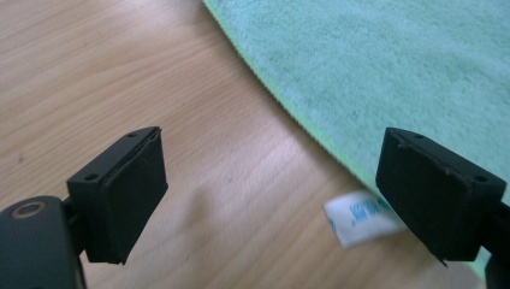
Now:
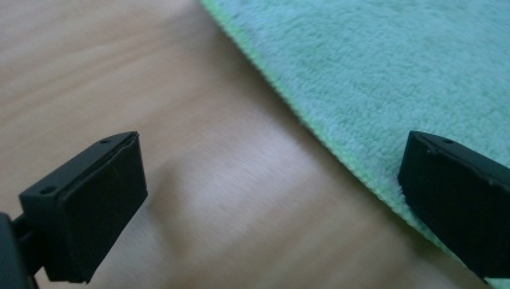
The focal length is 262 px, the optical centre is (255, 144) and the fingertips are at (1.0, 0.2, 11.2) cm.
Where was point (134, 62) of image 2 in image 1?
[149, 77]
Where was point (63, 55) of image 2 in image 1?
[89, 75]
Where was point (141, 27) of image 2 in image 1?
[151, 49]
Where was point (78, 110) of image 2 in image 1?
[108, 117]
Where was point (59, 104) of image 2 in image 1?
[91, 113]
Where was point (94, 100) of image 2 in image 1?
[120, 108]
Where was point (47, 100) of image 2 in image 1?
[81, 111]
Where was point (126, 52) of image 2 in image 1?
[142, 69]
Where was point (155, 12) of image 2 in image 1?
[163, 37]
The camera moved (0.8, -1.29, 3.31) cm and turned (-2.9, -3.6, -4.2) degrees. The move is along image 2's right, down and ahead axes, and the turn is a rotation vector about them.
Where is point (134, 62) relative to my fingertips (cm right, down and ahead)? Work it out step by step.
Match in image 1: (149, 77)
Lens distortion: small
Without the rotation = (149, 77) rotated by (2.9, 3.6, 4.2) degrees = (172, 57)
Disparity in x = 172 − 134 = 38 px
Pixels from centre = 172 − 255 = -83 px
Depth = (focal length × move right − pixels from centre × move ahead) / disparity = (262 × 0.8 − (-83) × 3.31) / 38 = (209.6 − (-274.73)) / 38 = 484.33 / 38 = 12.7 cm
Right of the camera = (x − centre x) × depth / focal length = (134 − 255) × 12.7 / 262 = -5.9 cm
Down from the camera = (y − centre y) × depth / focal length = (62 − 144) × 12.7 / 262 = -4.0 cm
From the fingertips = (right, down, depth) − fingertips = (-5.9, -4.0, 12.7) − (1.0, 0.2, 11.2) = (-6.9, -4.2, 1.5) cm
Would closing now pinch that exact spot? no
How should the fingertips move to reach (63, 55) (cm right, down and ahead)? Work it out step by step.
Match in image 1: (89, 75)
Lens distortion: small
Without the rotation = (89, 75) rotated by (2.9, 3.6, 4.2) degrees = (115, 52)
Disparity in x = 115 − 63 = 52 px
Pixels from centre = 115 − 255 = -140 px
Depth = (focal length × move right − pixels from centre × move ahead) / disparity = (262 × 0.8 − (-140) × 3.31) / 52 = (209.6 − (-463.4)) / 52 = 673 / 52 = 12.9 cm
Right of the camera = (x − centre x) × depth / focal length = (63 − 255) × 12.9 / 262 = -9.5 cm
Down from the camera = (y − centre y) × depth / focal length = (55 − 144) × 12.9 / 262 = -4.4 cm
From the fingertips = (right, down, depth) − fingertips = (-9.5, -4.4, 12.9) − (1.0, 0.2, 11.2) = (-10.5, -4.6, 1.7) cm
Would closing now pinch that exact spot? no
